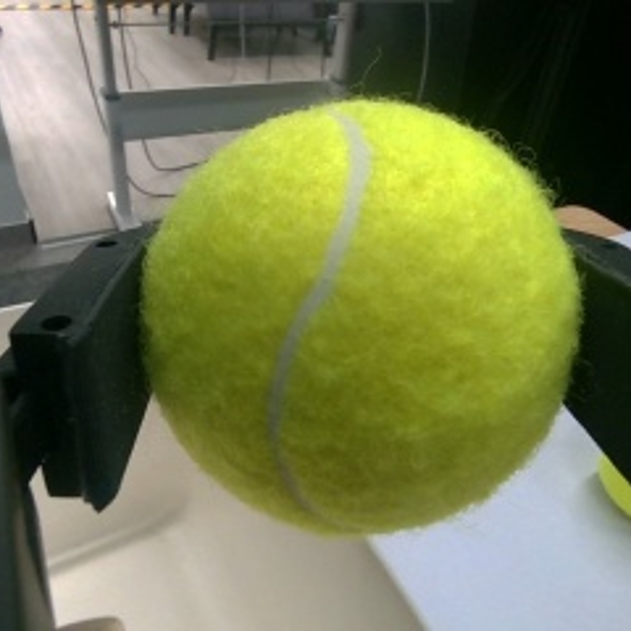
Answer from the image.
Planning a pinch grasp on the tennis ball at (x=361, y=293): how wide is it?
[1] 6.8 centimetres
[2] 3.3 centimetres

1

